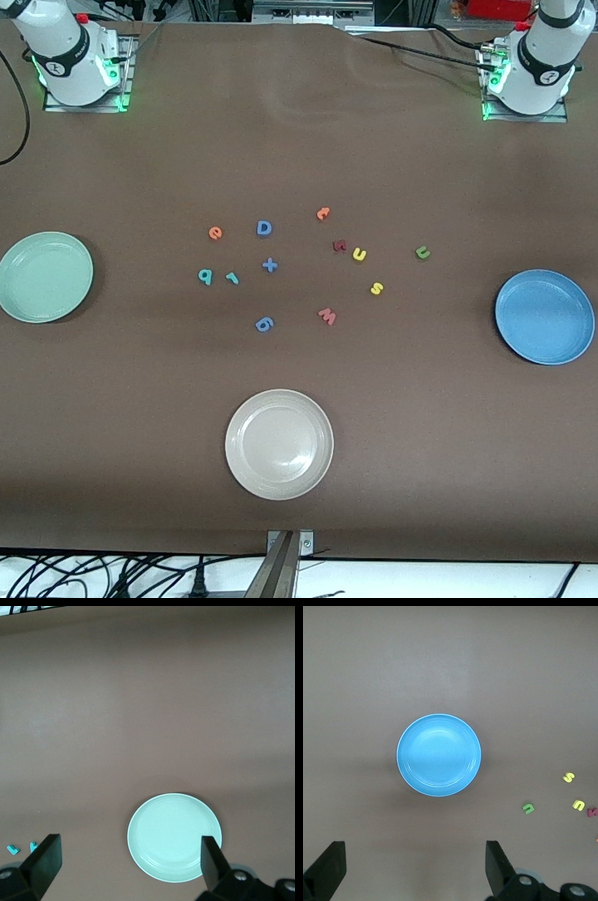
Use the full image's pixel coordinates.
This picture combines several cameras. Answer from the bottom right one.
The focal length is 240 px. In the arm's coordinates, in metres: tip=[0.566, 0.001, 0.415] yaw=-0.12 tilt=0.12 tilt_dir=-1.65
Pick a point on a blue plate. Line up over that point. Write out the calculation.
Blue plate: at (439, 754)
Going straight down, the gripper lands at: (426, 746)
Error right in the picture ≈ 0.031 m
Error up in the picture ≈ -0.020 m
Picture right, in the arm's axes = (cos(yaw), sin(yaw)) = (cos(-0.12), sin(-0.12)) = (0.993, -0.120)
Picture up, in the arm's axes = (-sin(yaw), cos(yaw)) = (0.120, 0.993)
Move = error right * picture right + error up * picture up = 0.031 * (0.993, -0.120) + (-0.020) * (0.120, 0.993) = (0.028, -0.024) m
Goal = tip + move = (0.566, 0.001) + (0.028, -0.024) = (0.594, -0.023) m
Length of the move = sqrt(0.028^2 + (-0.024)^2) = 0.037 m
Lined up before moving (within 0.02 m)? 0.037 >= 0.02, so no
